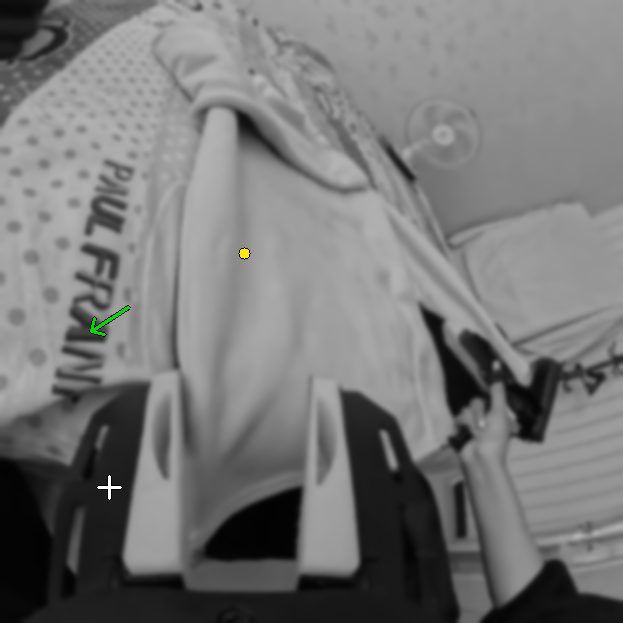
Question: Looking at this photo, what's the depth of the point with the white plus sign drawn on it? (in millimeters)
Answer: 59

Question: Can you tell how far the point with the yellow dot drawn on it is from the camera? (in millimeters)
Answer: 284

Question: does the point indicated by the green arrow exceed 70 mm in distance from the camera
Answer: yes

